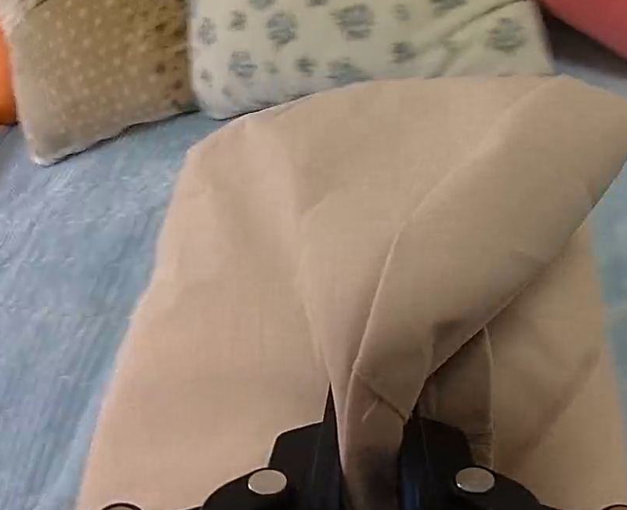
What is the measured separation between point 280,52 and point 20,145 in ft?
2.375

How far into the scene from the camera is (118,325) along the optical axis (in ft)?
1.387

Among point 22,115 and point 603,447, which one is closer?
point 603,447

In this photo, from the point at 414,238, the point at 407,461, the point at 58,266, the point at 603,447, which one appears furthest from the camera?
the point at 58,266

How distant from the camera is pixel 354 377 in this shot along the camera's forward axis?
0.090 metres

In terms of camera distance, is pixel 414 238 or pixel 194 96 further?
pixel 194 96

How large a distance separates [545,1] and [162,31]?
43.6 cm

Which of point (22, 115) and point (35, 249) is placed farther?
point (22, 115)

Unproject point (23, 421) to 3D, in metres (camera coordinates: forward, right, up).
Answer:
(0.404, -0.300, -0.164)

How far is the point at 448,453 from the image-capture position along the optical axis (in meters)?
0.080

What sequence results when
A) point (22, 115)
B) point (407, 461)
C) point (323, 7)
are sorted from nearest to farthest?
1. point (407, 461)
2. point (323, 7)
3. point (22, 115)

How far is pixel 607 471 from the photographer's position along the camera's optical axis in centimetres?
12.0

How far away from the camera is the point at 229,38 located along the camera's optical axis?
1.537 feet

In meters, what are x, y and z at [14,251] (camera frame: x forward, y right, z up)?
(0.602, -0.436, 0.007)

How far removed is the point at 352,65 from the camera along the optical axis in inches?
16.87

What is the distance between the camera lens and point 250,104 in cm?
52.6

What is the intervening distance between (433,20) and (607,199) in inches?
8.37

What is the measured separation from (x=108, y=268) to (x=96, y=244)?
2.17 inches

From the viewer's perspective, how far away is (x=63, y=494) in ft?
1.083

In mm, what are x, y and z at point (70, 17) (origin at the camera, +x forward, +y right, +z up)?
(522, -329, 308)

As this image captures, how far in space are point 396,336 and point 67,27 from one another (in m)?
0.641

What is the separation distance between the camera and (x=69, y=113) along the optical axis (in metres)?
0.605

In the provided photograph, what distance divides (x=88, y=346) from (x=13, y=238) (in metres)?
0.332
